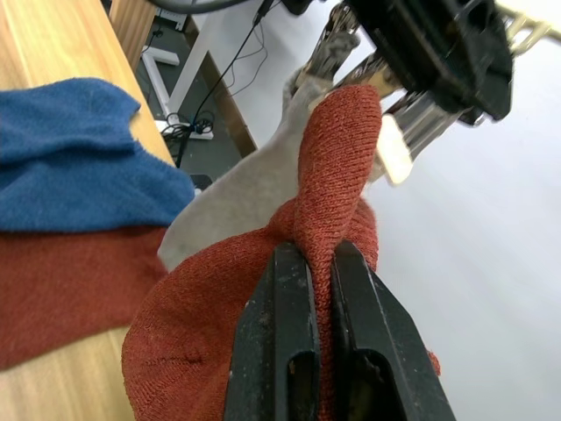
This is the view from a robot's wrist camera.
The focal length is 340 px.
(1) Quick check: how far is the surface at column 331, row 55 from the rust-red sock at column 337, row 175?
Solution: That's roughly 10.2 cm.
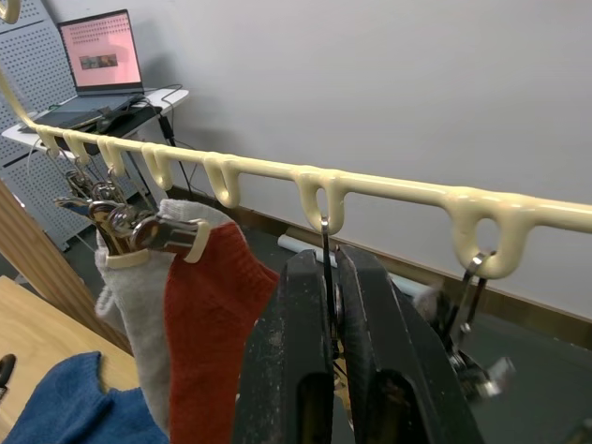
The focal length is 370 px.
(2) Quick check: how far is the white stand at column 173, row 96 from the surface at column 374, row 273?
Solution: That's roughly 120.4 cm.
